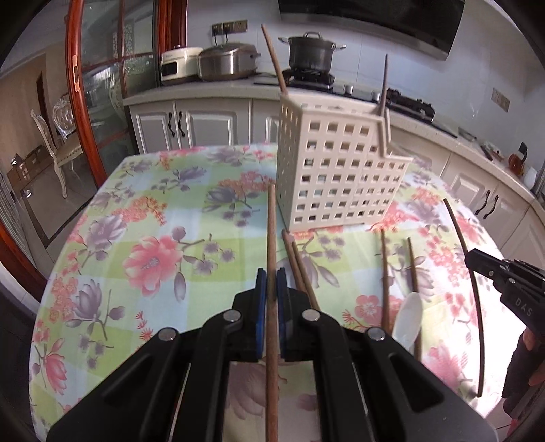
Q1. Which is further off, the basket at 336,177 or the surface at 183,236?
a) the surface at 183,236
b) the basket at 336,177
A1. a)

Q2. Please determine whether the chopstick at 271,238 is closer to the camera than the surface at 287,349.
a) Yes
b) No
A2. b)

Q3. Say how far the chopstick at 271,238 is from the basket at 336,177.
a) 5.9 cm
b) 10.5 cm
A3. b)

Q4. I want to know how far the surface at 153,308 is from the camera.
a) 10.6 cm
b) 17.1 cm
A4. b)

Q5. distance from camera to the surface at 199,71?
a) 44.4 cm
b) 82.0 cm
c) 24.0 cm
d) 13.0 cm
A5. b)

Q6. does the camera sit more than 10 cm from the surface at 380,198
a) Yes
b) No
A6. a)

